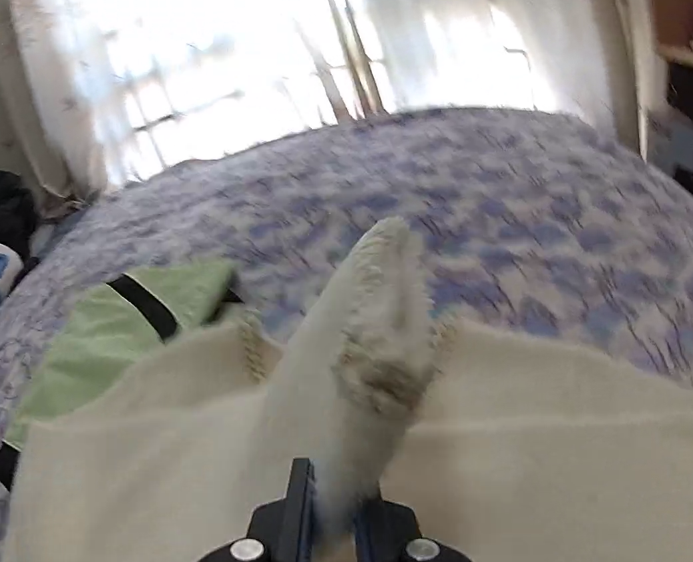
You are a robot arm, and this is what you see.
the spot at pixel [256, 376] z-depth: 14 in
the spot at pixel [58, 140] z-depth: 44 in
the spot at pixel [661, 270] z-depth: 14 in
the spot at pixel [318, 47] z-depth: 42 in
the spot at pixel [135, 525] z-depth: 9 in
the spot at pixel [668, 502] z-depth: 7 in
